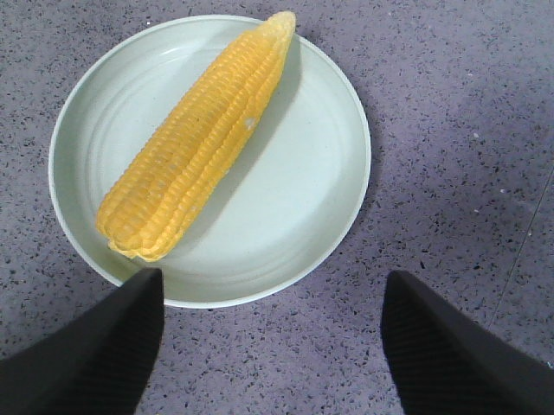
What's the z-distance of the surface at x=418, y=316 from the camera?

9.2 centimeters.

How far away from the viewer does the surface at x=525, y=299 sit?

26.0 centimeters.

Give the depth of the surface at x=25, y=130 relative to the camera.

29.6 centimeters.

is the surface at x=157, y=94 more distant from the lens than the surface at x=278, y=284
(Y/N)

Y.

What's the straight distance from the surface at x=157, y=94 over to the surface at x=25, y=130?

9.3 centimeters.

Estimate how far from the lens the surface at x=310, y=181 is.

27.8 centimeters.

